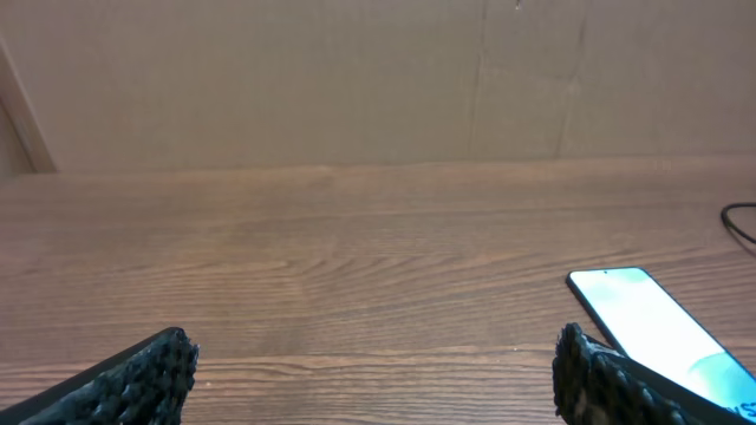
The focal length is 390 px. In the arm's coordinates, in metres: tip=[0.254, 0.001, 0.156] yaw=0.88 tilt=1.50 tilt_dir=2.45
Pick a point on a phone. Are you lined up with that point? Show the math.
Phone: pixel (650, 328)
Going straight down, the gripper lands: below the image
Gap right in the image ~ 0.216 m
Gap up in the image ~ 0.151 m
Image right, in the arm's axes = (cos(yaw), sin(yaw)) = (cos(0.88), sin(0.88)) = (0.637, 0.771)
Image up, in the arm's axes = (-sin(yaw), cos(yaw)) = (-0.771, 0.637)
Move = gap right * image right + gap up * image up = 0.216 * (0.637, 0.771) + 0.151 * (-0.771, 0.637) = (0.021, 0.263) m
New position = tip + move = (0.254, 0.001) + (0.021, 0.263) = (0.275, 0.264) m
Length of the move = sqrt(0.021**2 + 0.263**2) = 0.264 m
Lined up (within 0.02 m)? 0.264 >= 0.02, so no
